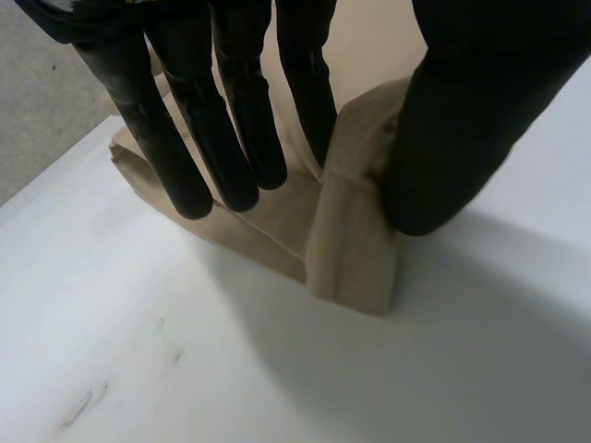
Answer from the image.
The photo places the surface at (374,357) at a depth of 0.112 m.
Weighing the surface at (96,150) against the surface at (573,148) for camera distance, the nearer is the surface at (573,148).
In terms of distance to the camera, between the surface at (535,196) and the surface at (213,307) the larger belongs to the surface at (213,307).
The surface at (183,334) sits 0.148 m from the camera.
